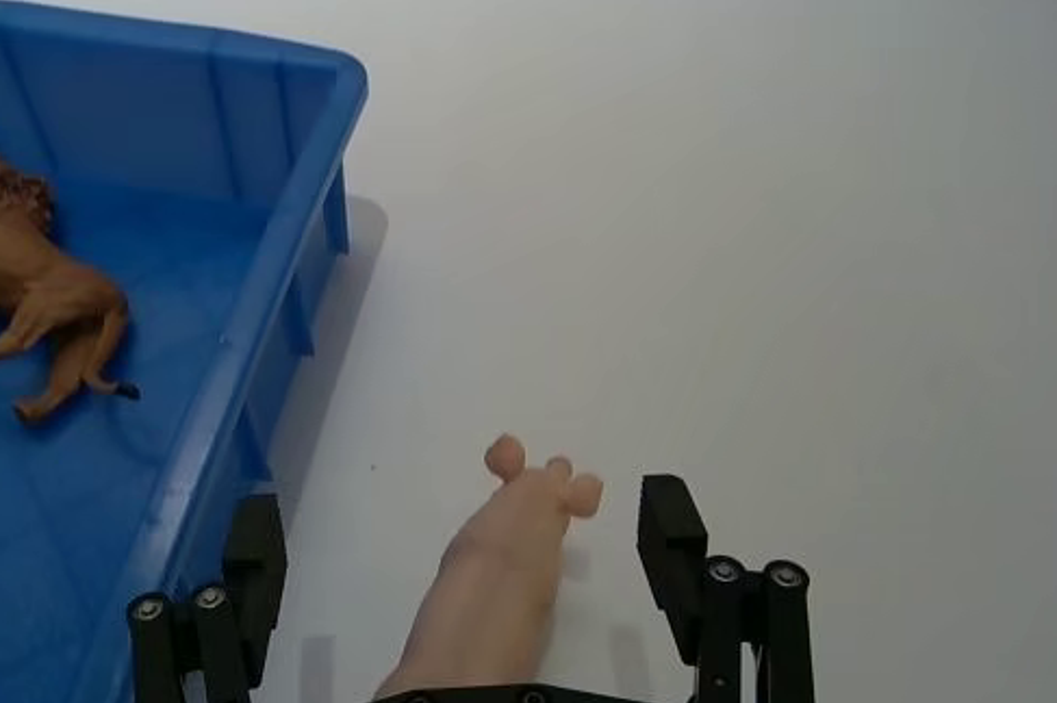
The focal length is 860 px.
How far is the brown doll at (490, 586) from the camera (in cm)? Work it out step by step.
Physical size ≈ 2.8 cm
Opposite edges: (442, 564), (550, 613)
Size in pixels = √((550 - 442)² + (613 - 564)²) = 119 px
Distance from the camera = focal length × physical size / size in pixels = 860 × 2.8 / 119 = 20.2 cm
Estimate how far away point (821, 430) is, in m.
0.280
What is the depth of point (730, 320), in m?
0.308
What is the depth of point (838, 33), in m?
0.418
